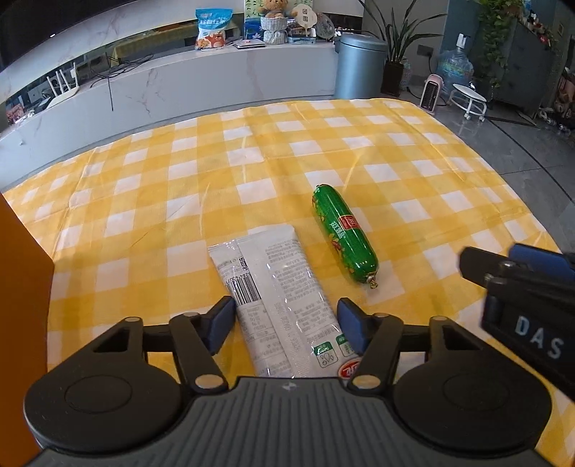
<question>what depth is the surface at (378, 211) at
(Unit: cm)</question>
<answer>21.6</answer>
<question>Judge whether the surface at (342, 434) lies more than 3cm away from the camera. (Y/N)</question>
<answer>Y.</answer>
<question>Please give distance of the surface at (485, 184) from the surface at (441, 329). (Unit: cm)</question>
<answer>26.9</answer>
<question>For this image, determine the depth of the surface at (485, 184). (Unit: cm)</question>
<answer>25.2</answer>
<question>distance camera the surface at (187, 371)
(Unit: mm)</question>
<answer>64</answer>
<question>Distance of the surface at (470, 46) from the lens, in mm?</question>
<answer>1307</answer>
